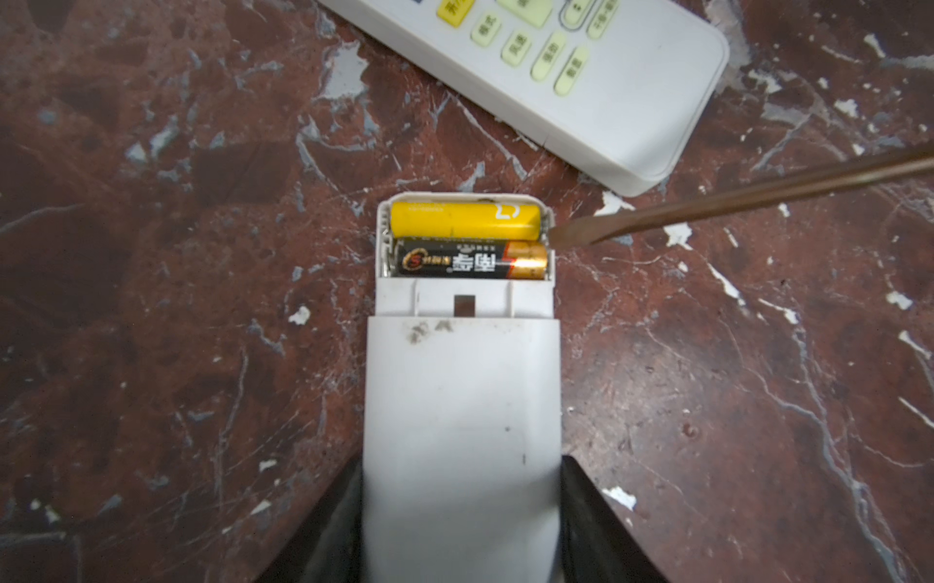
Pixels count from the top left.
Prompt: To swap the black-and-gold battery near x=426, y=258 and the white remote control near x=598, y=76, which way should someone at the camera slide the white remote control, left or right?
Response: left

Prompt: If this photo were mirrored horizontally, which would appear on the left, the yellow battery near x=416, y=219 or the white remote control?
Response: the white remote control

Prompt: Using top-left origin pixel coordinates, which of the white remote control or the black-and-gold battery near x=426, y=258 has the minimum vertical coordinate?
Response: the white remote control

